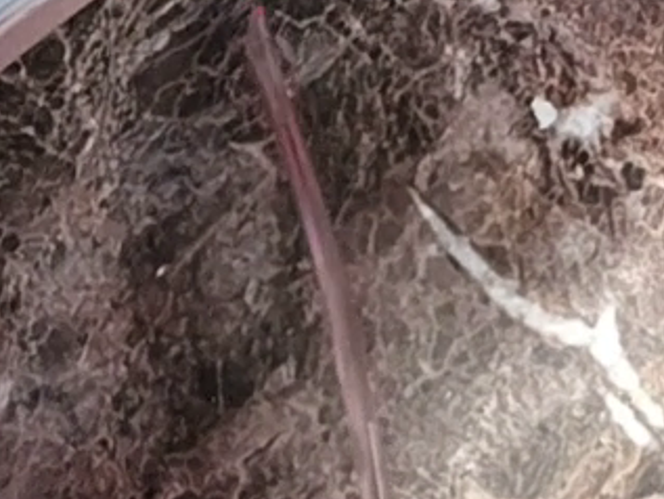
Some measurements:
Operator: Compute the depth of the spot at column 321, row 147 in camera coordinates. [inches]
Robot: About 5.0 inches
Operator: Find the depth of the spot at column 537, row 124. [inches]
Robot: About 5.2 inches
Operator: is the camera less than 7.9 inches away from the spot at column 275, row 363
Robot: Yes
Operator: What is the depth value of the spot at column 63, row 445 (inches)?
Robot: About 4.7 inches
Operator: Now find how far the spot at column 484, row 204 is from the spot at column 275, row 363. [inches]
Robot: About 1.9 inches
Operator: Could you estimate how far the spot at column 457, row 168 is from the camera (inches)?
Robot: About 5.1 inches
